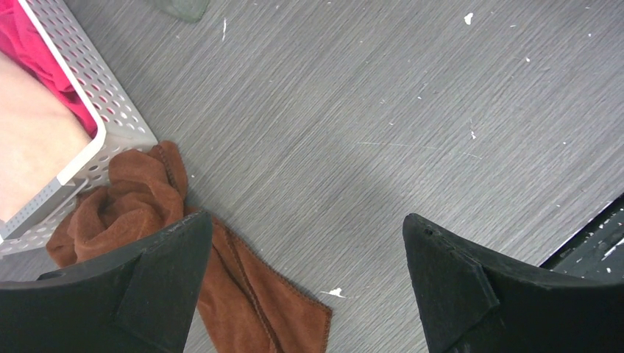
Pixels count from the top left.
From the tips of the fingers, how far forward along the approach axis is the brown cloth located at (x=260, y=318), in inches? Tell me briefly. Approx. 0.3 inches.
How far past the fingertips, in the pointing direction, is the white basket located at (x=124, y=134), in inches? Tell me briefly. Estimated 5.4 inches.
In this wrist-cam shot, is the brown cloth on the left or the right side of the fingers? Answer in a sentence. I'm going with left.
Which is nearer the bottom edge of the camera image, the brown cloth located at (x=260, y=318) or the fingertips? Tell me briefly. The brown cloth located at (x=260, y=318) is closer to the bottom edge than the fingertips.
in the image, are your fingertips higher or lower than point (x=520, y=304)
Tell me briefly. The fingertips are higher in the image.
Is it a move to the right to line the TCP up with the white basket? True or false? False
